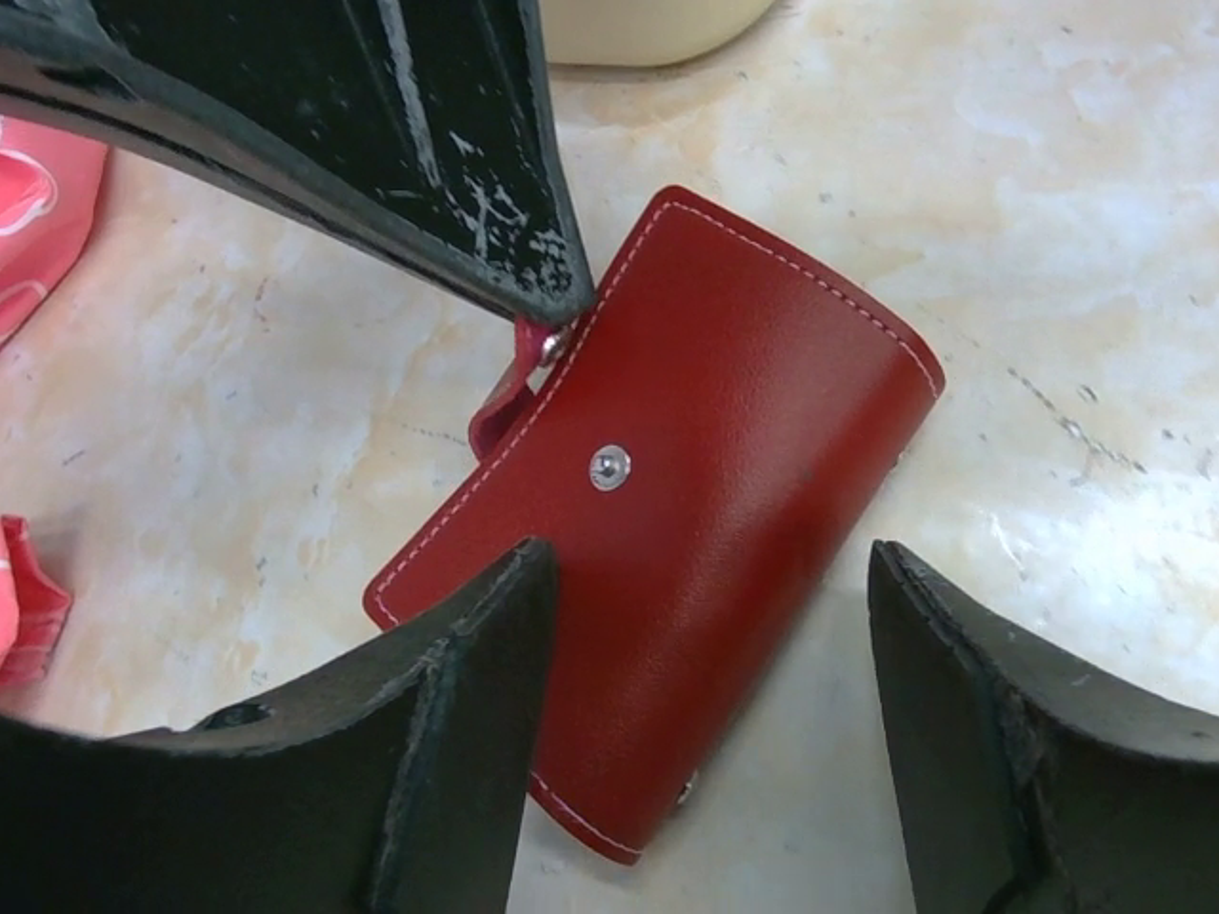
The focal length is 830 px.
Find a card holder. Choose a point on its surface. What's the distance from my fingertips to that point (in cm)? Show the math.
Where the fingertips would meet: at (710, 564), depth ≈ 14.9 cm
Card holder: at (694, 456), depth ≈ 14.9 cm
Forward = object depth - fingertip depth = 14.9 - 14.9 = 0.0 cm
Right of the fingertips ≈ -0.3 cm
Down from the fingertips ≈ -2.0 cm
Distance = √(forward² + right² + down²) = √(0.0² + (-0.3)² + (-2.0)²) = 2.0 cm
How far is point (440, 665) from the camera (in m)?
0.090
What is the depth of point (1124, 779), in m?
0.059
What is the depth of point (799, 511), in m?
0.145
